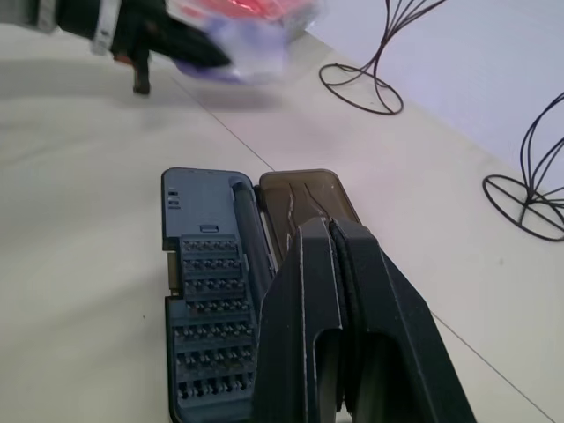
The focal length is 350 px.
Between the surface at x=198, y=359 and the surface at x=207, y=273, what's closest to the camera? Format: JSON
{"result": "surface at x=198, y=359"}
Camera-to-tray seen at x=208, y=308 range? (Unit: centimetres) Format: JSON
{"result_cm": 23.4}
Which lies at a shorter distance from the camera: the surface at x=140, y=67 or the surface at x=211, y=250? Format: JSON
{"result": "surface at x=211, y=250"}
